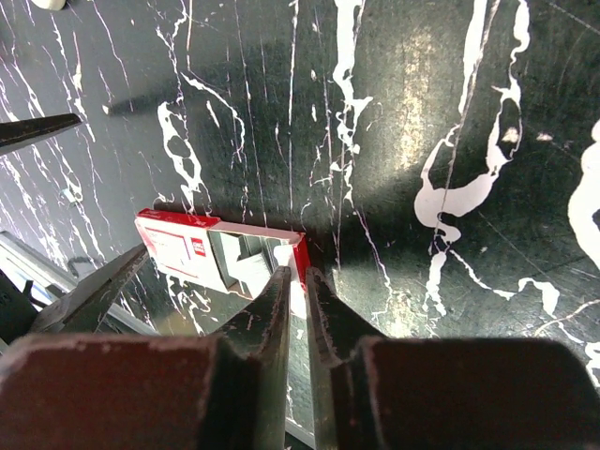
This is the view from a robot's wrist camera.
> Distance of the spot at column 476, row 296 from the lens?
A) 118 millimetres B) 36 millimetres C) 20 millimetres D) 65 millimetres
A) 118 millimetres
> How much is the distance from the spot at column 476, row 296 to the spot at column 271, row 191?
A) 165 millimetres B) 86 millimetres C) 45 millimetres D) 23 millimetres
B) 86 millimetres
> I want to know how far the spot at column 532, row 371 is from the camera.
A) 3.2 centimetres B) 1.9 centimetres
A) 3.2 centimetres
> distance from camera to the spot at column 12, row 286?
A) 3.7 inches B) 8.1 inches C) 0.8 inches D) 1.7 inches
B) 8.1 inches
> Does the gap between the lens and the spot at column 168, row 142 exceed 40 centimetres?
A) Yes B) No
B) No
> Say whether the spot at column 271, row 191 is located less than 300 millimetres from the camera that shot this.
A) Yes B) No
A) Yes
